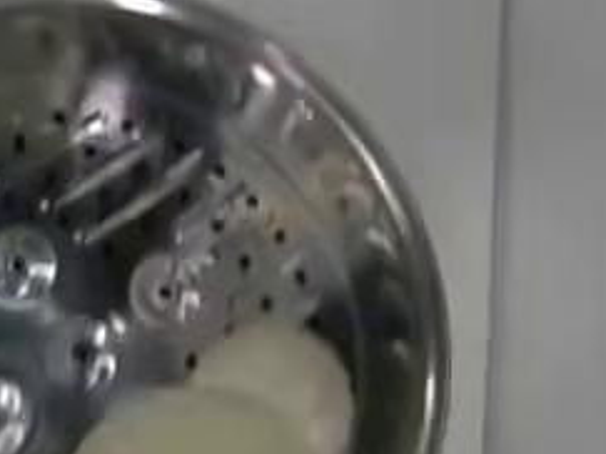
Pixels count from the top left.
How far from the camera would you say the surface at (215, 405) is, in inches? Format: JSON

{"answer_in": 9.6}

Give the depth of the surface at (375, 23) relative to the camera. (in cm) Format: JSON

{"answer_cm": 71.5}

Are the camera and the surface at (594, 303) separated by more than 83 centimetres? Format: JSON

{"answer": false}

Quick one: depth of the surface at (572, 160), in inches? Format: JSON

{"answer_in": 24.8}

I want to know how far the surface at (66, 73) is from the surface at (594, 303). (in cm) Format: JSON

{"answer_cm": 35.8}

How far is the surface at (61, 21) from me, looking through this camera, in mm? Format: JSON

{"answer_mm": 373}

